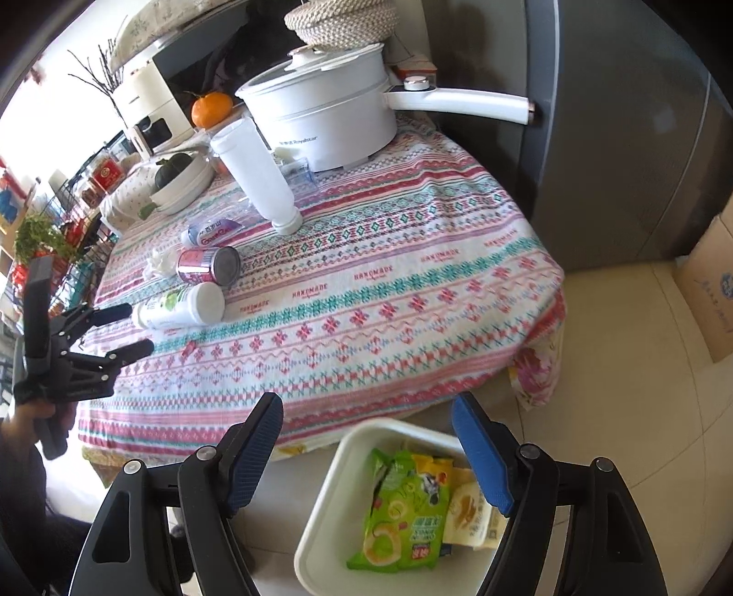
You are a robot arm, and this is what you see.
- Point to a white bin.
- (320, 518)
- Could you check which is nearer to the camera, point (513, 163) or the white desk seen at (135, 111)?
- Not in the image.
- Is there a green snack wrapper in this image?
- Yes.
- is there a yellow packet here
- Yes.
- What's the camera depth reading for point (499, 395)?
- 46.9 centimetres.
